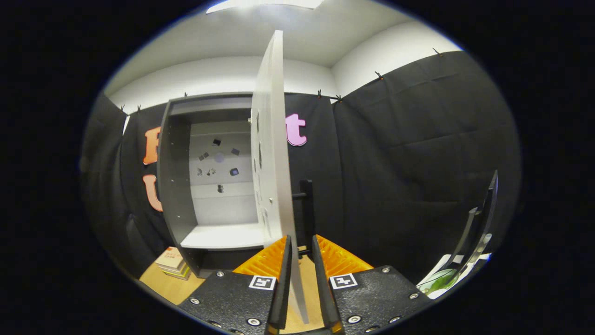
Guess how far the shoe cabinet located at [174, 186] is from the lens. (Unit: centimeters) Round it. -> 45 centimeters.
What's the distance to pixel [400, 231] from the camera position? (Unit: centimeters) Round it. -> 79 centimeters.
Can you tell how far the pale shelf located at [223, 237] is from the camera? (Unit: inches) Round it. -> 20 inches.
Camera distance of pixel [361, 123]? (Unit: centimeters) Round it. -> 108 centimeters.
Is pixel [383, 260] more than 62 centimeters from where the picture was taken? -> Yes.
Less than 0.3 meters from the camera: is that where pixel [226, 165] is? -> No.
